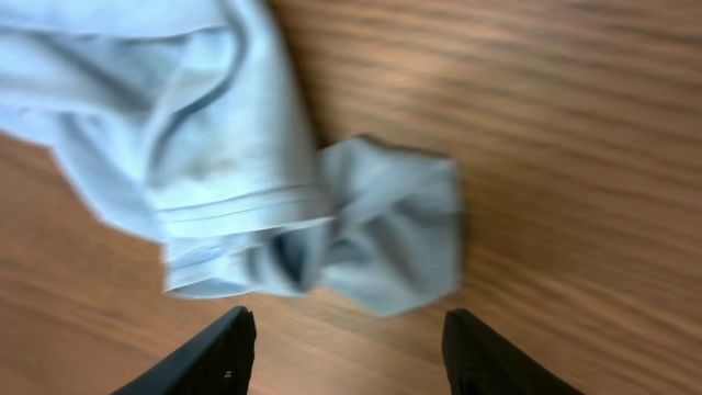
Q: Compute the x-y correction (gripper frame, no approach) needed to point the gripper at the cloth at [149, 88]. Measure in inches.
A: left: 4.6 inches, up: 1.7 inches
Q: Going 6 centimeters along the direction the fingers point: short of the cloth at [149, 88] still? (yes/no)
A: yes
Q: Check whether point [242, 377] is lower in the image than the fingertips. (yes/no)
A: yes
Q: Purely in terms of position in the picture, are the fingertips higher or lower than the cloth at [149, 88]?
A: lower
